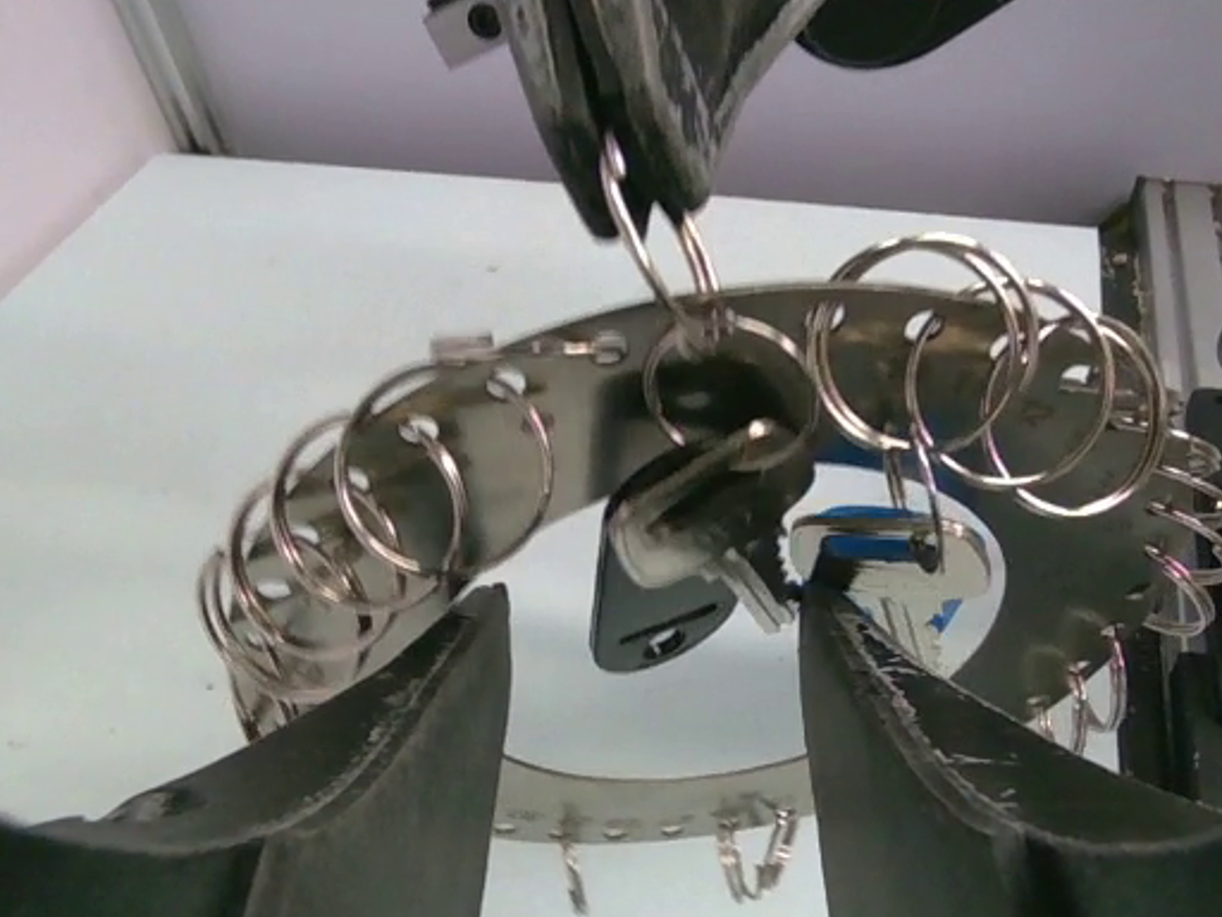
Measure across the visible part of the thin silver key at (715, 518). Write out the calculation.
Real span ≈ 1.9 cm
Endpoints: (617, 505), (782, 528)
Span in the image = sqrt((782 - 617)^2 + (528 - 505)^2) = 167 px
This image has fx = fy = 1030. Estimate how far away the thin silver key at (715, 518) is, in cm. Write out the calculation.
Distance = focal length * real span / span in the image = 1030 * 1.9 / 167 = 11.7 cm
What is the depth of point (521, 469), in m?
0.12
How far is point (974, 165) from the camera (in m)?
0.70
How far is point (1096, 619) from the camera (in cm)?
14.4
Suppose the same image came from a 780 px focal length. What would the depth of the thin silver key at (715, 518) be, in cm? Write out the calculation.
Distance = focal length * real span / span in the image = 780 * 1.9 / 167 = 8.9 cm
